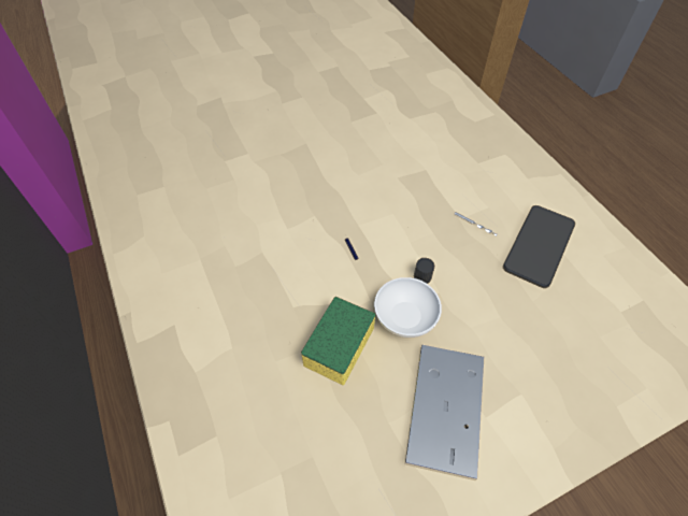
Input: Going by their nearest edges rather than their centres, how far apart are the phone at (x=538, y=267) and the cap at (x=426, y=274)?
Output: About 10.3 cm.
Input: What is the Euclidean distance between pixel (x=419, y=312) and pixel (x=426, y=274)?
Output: About 5.2 cm.
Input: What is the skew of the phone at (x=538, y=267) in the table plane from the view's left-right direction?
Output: About 59°.
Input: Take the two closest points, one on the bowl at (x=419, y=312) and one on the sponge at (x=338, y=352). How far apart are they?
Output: About 0.5 cm.
